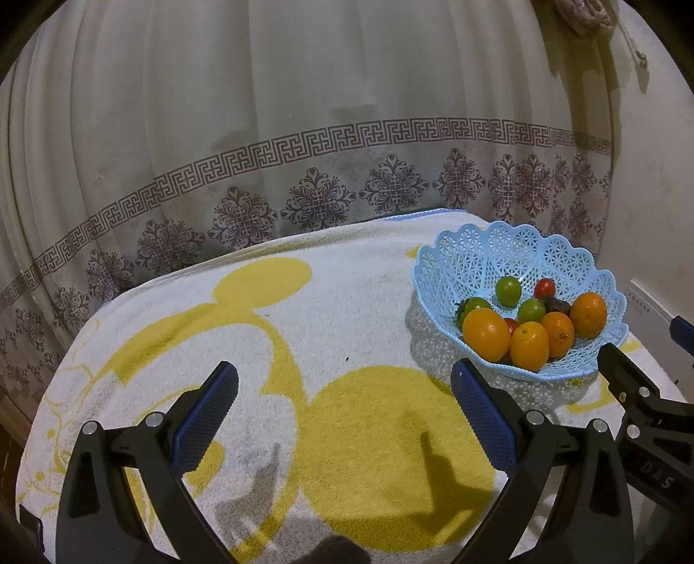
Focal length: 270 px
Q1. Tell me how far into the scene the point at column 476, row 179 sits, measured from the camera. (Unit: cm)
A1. 51.0 cm

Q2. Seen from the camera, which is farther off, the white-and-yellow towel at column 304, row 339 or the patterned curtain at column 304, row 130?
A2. the patterned curtain

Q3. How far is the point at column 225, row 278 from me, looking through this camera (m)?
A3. 0.395 m

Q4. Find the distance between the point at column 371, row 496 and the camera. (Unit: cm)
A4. 13.1 cm

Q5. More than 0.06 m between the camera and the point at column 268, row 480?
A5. yes

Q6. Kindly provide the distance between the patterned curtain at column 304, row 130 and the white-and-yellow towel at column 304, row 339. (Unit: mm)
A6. 359 mm

